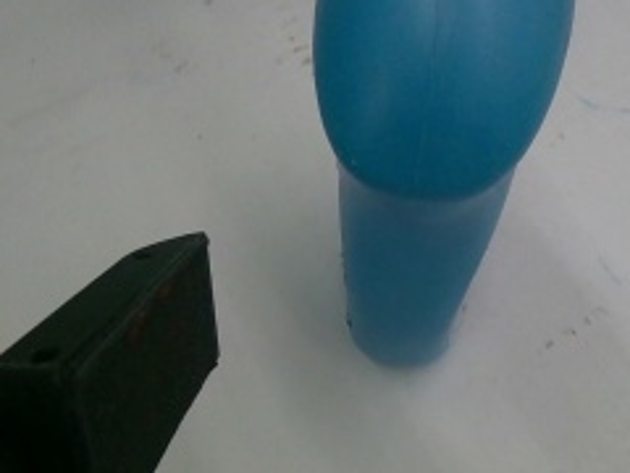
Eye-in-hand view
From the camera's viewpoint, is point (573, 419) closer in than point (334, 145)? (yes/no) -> No
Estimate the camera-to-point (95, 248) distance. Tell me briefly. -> 27.9 centimetres.
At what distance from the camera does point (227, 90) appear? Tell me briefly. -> Point (227, 90) sits about 31.4 centimetres away.
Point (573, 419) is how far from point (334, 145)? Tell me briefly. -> It's about 16.9 centimetres.
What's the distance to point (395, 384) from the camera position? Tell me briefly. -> Roughly 23.4 centimetres from the viewpoint.
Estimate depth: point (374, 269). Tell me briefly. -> About 15.9 centimetres.
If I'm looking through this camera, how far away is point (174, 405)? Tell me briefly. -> Its depth is about 8.4 centimetres.
